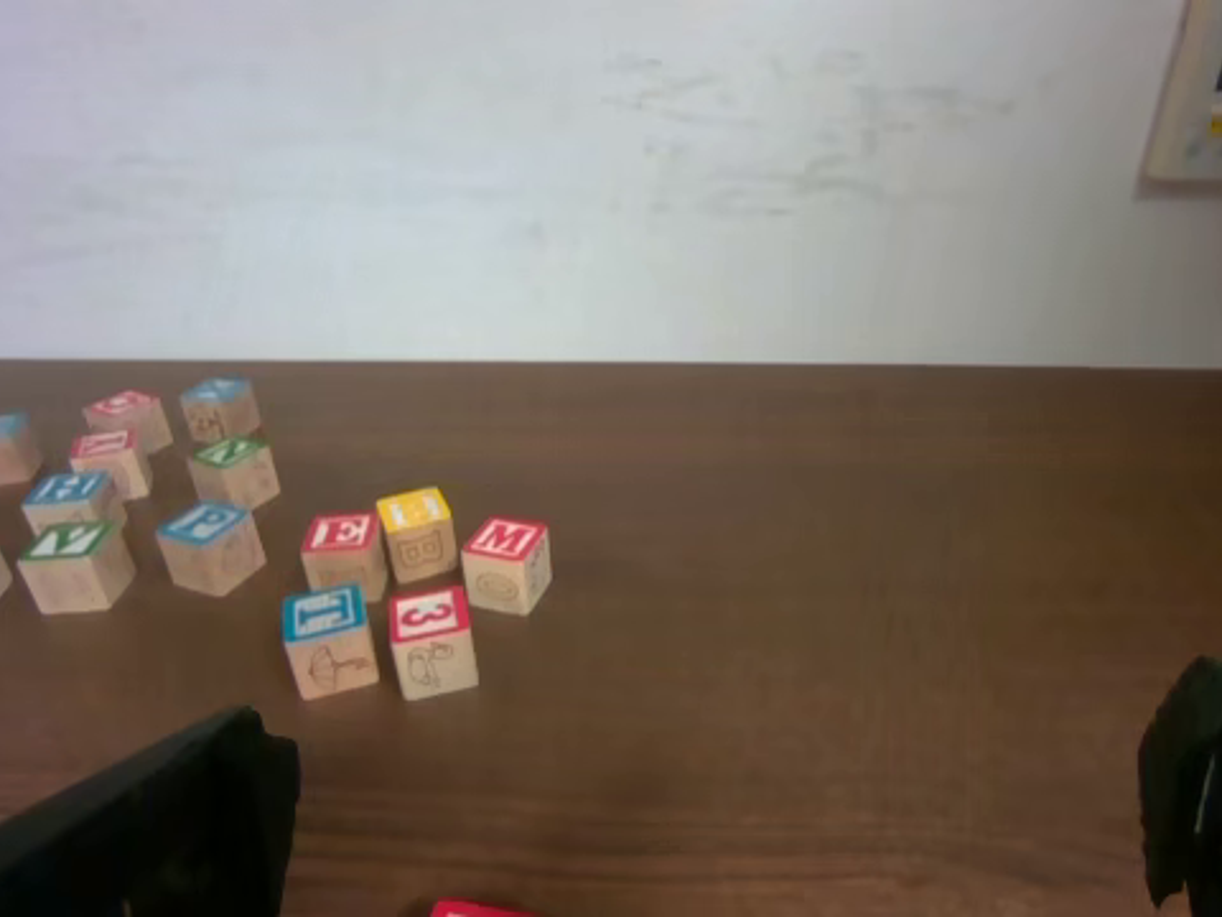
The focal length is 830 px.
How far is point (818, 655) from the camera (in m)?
0.355
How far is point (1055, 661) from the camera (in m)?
0.353
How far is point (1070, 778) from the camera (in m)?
0.300
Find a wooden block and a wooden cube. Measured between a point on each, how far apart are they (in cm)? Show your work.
Wooden block: pixel (329, 648), depth ≈ 32.3 cm
Wooden cube: pixel (510, 551), depth ≈ 36.7 cm
Gap in the image plane ≈ 7.1 cm
Depth gap = 36.7 − 32.3 = 4.4 cm
Total distance = √(gap in the image plane² + depth gap²) = √(7.1² + 4.4²) = 8.4 cm
